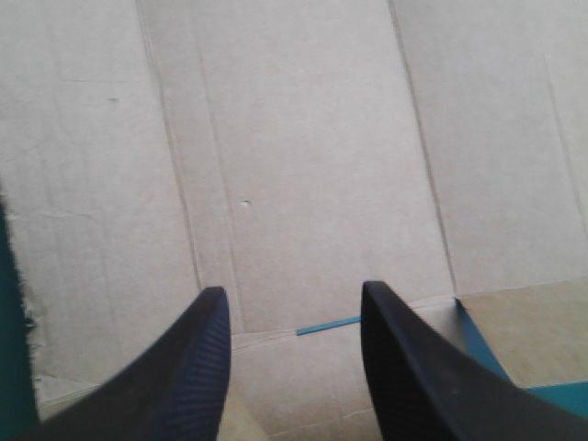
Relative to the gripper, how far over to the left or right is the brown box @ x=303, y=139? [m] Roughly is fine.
0.01 m right
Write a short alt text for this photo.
Two dark gripper fingers point toward creased, plain cardboard with teal edges.
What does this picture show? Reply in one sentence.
It shows a close view of brownish-grey cardboard with fold lines and some teal parts, with two blurry black gripper fingers in the foreground.
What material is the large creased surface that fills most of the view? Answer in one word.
Cardboard
